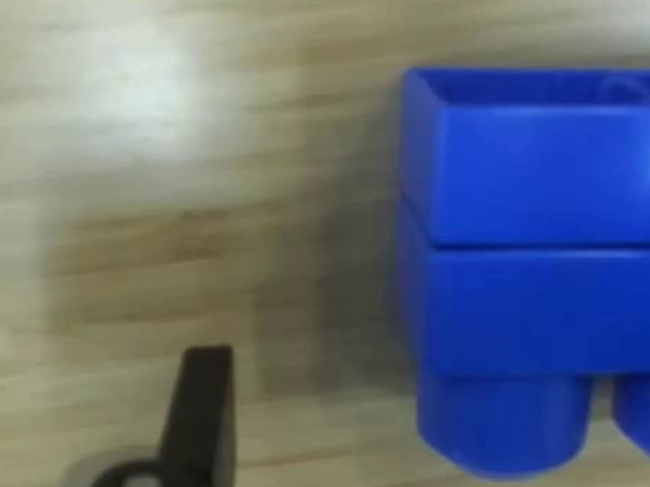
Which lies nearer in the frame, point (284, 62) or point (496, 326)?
point (496, 326)

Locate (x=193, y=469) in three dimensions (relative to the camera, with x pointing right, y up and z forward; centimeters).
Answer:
(-1.6, -2.7, 12.2)

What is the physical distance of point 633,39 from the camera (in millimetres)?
159

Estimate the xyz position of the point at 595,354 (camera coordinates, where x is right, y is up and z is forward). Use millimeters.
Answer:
(36, -15, 135)

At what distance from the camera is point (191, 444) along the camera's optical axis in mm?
126

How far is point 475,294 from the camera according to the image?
0.13 m

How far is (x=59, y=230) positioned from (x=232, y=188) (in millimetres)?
28

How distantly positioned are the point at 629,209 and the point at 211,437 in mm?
59

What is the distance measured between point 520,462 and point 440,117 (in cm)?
5.2

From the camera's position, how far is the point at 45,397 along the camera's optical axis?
0.17m

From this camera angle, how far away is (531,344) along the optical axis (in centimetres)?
13.4

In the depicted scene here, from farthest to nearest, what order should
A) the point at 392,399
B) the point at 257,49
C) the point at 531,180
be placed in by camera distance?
the point at 392,399 → the point at 257,49 → the point at 531,180

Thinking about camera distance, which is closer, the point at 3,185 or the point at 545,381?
the point at 545,381

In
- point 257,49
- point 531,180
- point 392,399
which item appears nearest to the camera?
point 531,180

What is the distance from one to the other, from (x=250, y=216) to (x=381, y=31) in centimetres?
3.5

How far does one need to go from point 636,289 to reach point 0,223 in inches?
3.77

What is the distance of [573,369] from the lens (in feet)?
0.45

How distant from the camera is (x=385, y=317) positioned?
171 millimetres

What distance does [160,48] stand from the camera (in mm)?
154

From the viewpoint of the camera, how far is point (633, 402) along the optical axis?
0.492ft

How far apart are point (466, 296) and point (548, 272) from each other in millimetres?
11

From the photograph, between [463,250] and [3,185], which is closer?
[463,250]

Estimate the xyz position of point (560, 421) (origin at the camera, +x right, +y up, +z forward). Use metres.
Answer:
(0.033, -0.025, 0.144)
